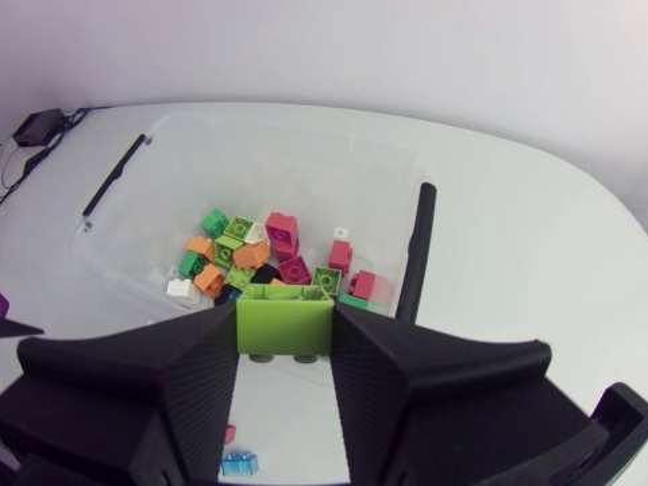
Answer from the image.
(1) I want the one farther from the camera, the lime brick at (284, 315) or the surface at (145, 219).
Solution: surface at (145, 219)
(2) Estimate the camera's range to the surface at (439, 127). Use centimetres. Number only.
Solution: 50.6
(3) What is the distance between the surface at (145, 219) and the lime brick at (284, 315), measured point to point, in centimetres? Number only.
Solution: 27.4
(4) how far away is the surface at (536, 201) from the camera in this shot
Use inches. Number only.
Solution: 16.6
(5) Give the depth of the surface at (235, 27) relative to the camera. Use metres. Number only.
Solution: 0.427
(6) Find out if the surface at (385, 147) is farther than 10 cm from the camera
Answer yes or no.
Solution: Yes
